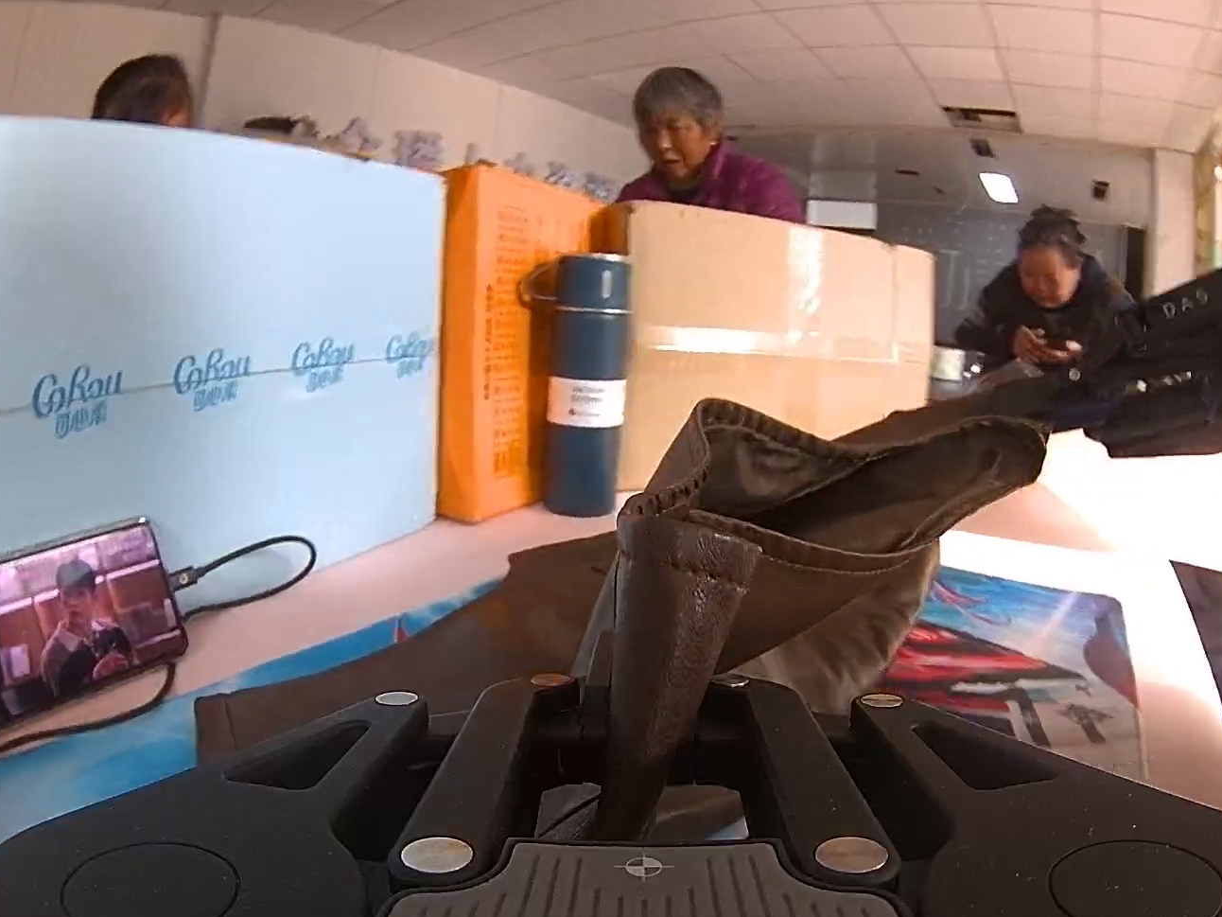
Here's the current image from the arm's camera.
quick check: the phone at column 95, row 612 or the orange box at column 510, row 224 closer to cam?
the phone
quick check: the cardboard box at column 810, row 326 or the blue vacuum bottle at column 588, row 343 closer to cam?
the blue vacuum bottle
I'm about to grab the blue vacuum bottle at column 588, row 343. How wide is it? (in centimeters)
about 6.5 centimeters
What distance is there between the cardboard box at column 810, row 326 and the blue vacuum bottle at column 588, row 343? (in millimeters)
about 283 millimeters
